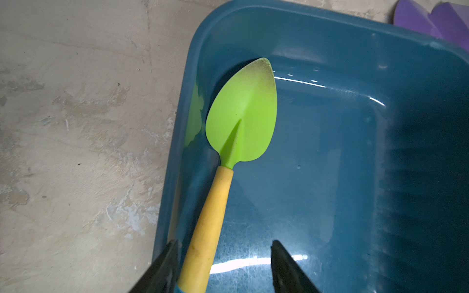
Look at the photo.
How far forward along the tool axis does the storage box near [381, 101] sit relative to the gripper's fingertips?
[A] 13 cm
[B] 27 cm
A
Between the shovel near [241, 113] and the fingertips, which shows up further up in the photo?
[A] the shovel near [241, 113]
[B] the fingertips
A
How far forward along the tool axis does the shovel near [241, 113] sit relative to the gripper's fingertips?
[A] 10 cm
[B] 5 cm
A
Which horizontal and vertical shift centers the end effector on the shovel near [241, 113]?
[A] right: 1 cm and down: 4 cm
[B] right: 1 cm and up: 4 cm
B
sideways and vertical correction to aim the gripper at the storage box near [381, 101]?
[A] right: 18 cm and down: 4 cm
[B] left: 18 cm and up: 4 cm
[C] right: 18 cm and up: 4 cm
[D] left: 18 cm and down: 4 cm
C
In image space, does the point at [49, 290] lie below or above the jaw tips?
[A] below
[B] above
A
